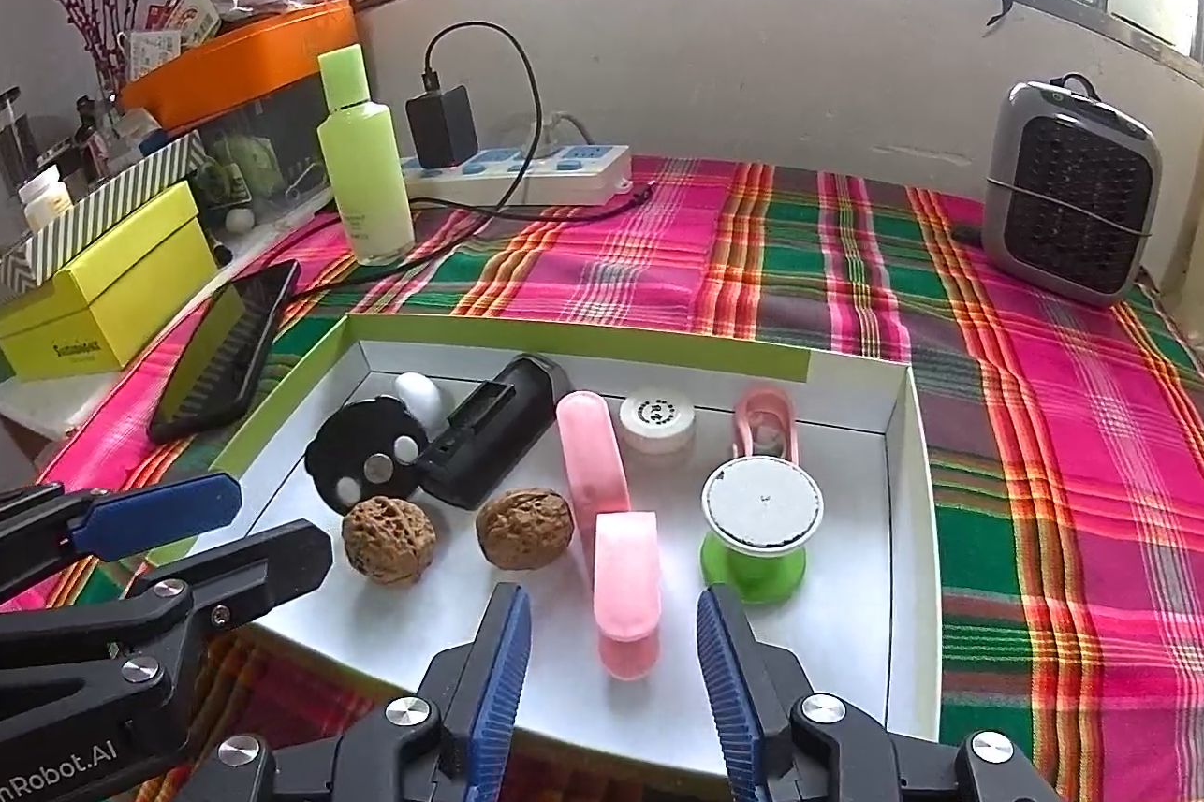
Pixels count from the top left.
The width across the walnut at pixel (x=526, y=528) works out to 2.9 centimeters.
Of the two, the pink clip at pixel (x=760, y=409) and the yellow box, the farther is the yellow box.
